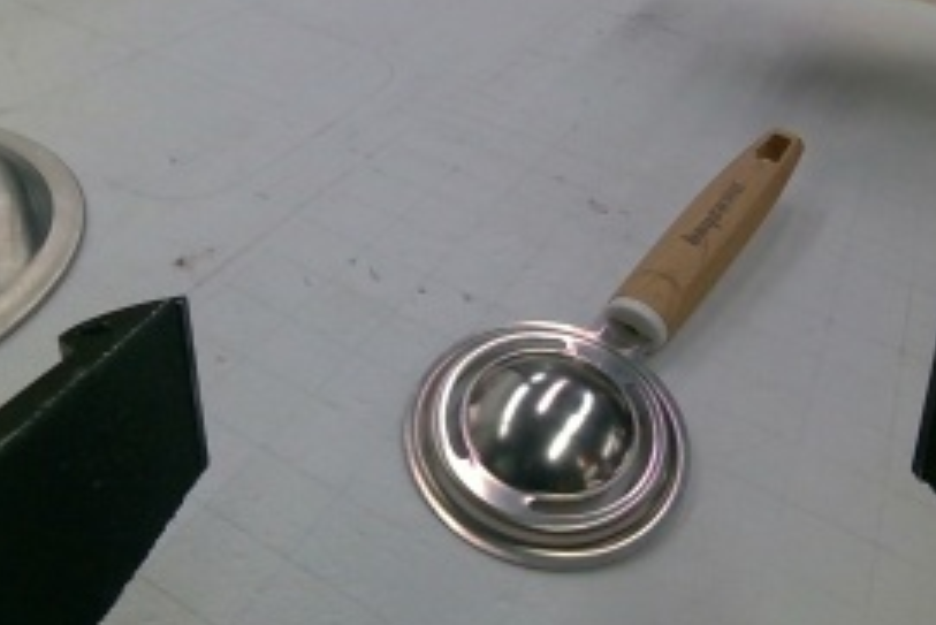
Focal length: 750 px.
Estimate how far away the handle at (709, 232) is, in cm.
24.2
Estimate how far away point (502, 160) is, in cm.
29.9
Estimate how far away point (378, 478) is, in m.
0.184
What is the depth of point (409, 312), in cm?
22.8
